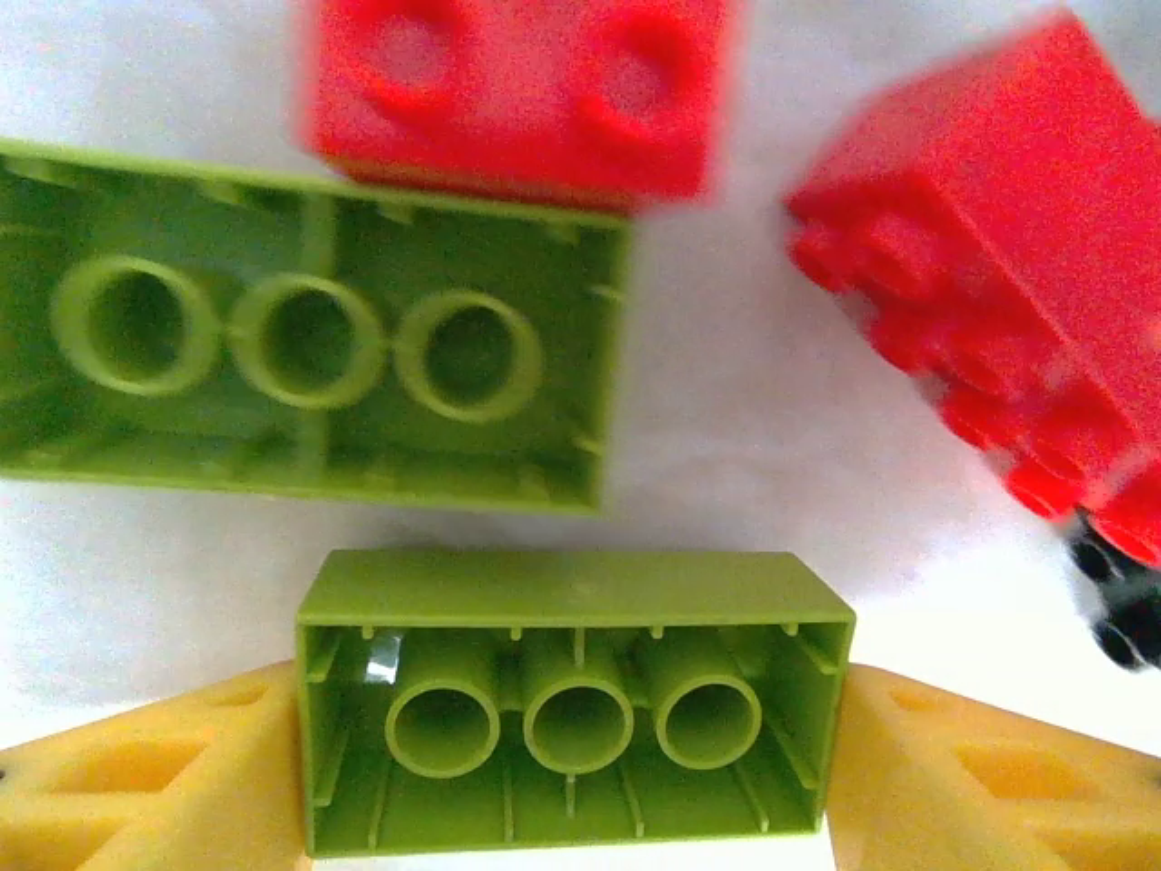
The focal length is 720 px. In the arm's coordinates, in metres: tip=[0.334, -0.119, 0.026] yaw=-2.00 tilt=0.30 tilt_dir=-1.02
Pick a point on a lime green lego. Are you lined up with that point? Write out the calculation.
Lime green lego: pixel (497, 697)
Spot straight below the gripper: (574, 701)
Gap right in the picture ≈ -0.010 m
Gap up in the picture ≈ 0.005 m
Picture right, in the arm's axes = (cos(yaw), sin(yaw)) = (cos(-2.00), sin(-2.00)) = (-0.416, -0.909)
Picture up, in the arm's axes = (-sin(yaw), cos(yaw)) = (0.909, -0.416)
Move = gap right · picture right + gap up · picture up = -0.010 · (-0.416, -0.909) + 0.005 · (0.909, -0.416) = (0.009, 0.007) m
Goal = tip + move = (0.334, -0.119) + (0.009, 0.007) = (0.343, -0.112) m
Distance to move = √(0.009² + 0.007²) = 0.011 m
Lined up (within 0.02 m)? 0.011 < 0.02, so yes
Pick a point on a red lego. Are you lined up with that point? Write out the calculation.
Red lego: pixel (985, 204)
Spot straight below the gripper: (574, 701)
Gap right in the picture ≈ 0.036 m
Gap up in the picture ≈ 0.061 m
Picture right, in the arm's axes = (cos(yaw), sin(yaw)) = (cos(-2.00), sin(-2.00)) = (-0.416, -0.909)
Picture up, in the arm's axes = (-sin(yaw), cos(yaw)) = (0.909, -0.416)
Move = gap right · picture right + gap up · picture up = 0.036 · (-0.416, -0.909) + 0.061 · (0.909, -0.416) = (0.040, -0.058) m
Goal = tip + move = (0.334, -0.119) + (0.040, -0.058) = (0.374, -0.177) m
Distance to move = √(0.040² + (-0.058)²) = 0.070 m
Lined up (within 0.02 m)? 0.070 ≥ 0.02, so no
